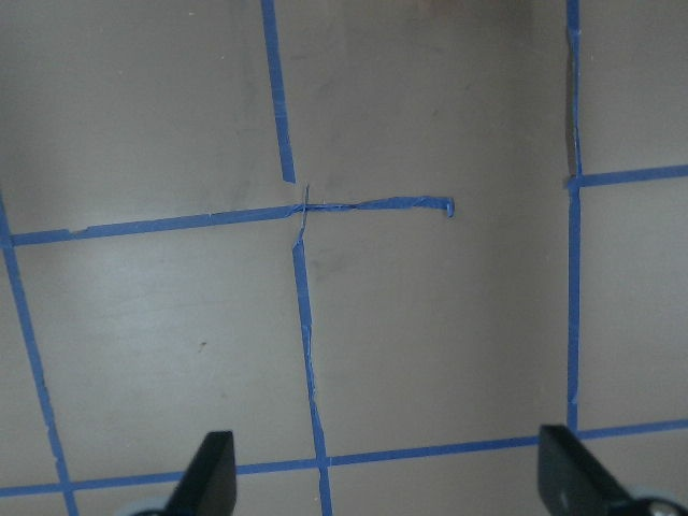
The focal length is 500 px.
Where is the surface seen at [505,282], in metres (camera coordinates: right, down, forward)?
(0.142, 0.020, 0.441)

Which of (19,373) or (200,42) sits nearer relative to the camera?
(200,42)

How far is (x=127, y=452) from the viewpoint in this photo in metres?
0.47

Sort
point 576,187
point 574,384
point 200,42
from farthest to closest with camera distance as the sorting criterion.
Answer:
point 574,384
point 576,187
point 200,42

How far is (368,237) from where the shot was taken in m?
0.43

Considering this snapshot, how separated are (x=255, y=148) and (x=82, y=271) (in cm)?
18.5

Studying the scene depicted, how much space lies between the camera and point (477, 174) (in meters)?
0.42

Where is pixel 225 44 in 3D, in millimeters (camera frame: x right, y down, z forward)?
(-95, -170, 392)

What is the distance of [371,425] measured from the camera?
47.0 centimetres

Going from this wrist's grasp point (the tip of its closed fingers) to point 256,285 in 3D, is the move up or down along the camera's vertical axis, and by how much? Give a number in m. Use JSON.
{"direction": "up", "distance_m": 0.035}

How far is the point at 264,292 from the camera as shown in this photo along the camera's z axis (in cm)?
43.9

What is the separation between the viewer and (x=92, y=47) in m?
0.39

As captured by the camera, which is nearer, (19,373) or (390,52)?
(390,52)

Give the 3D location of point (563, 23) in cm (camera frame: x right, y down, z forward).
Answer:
(17.3, -18.8, 39.4)

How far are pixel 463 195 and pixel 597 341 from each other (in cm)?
18.6

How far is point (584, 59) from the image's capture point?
40.1cm

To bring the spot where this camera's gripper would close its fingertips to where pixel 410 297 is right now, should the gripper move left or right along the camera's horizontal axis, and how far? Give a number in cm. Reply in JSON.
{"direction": "right", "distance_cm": 4.5}

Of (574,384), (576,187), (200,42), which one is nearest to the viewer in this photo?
(200,42)

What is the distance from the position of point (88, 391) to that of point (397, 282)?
0.980 feet

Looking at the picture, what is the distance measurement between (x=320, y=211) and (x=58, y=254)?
0.748 feet

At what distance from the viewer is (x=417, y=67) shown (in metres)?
0.40

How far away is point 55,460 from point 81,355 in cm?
11.4

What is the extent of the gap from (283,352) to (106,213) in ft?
0.63

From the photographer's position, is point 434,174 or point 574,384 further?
point 574,384

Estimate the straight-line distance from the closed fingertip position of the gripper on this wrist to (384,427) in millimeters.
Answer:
327

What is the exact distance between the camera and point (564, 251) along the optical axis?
1.430 feet

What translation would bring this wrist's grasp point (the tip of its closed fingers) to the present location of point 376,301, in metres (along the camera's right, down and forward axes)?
(0.016, -0.021, 0.282)
